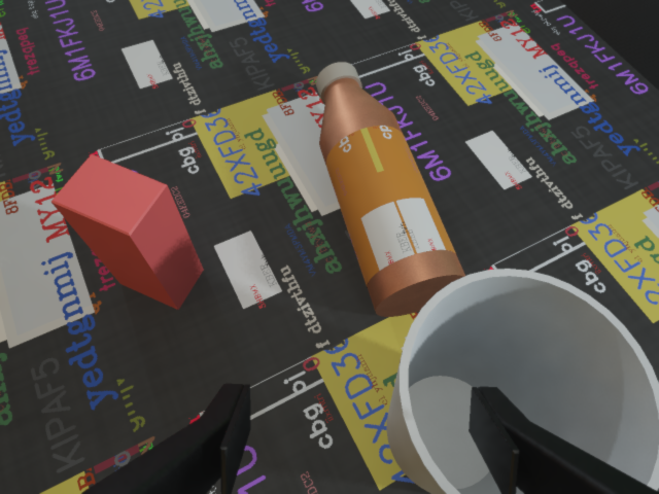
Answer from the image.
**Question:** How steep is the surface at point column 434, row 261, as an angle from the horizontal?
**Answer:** 9°

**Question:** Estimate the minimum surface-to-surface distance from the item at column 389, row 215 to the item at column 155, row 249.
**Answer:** 0.089 metres

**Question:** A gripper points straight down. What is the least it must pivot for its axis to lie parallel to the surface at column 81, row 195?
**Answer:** 90°

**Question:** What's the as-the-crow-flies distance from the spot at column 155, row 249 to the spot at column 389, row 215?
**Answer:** 0.121 metres

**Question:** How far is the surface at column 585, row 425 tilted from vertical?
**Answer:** 7°

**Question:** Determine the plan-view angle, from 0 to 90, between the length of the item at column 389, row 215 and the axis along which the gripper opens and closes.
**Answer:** 74°

